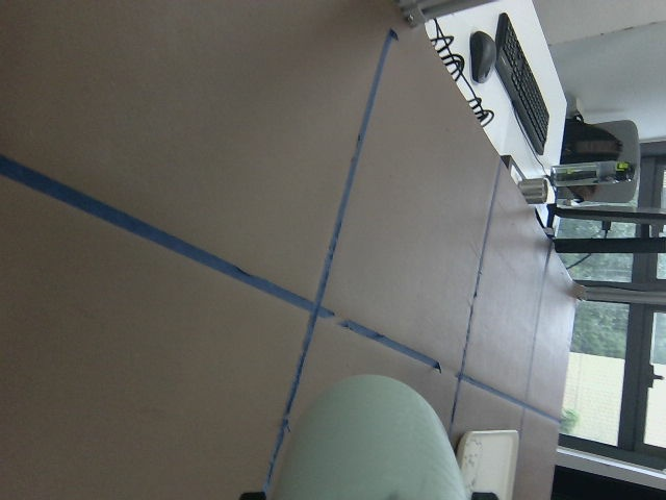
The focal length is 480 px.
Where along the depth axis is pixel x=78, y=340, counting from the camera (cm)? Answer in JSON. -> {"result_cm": 30}
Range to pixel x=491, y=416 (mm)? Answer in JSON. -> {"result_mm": 811}
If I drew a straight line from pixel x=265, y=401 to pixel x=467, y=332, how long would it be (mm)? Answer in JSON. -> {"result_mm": 418}
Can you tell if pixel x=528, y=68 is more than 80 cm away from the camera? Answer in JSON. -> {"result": true}
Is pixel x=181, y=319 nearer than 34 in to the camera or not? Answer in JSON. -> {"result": true}
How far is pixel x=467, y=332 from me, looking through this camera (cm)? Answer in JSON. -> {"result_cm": 74}
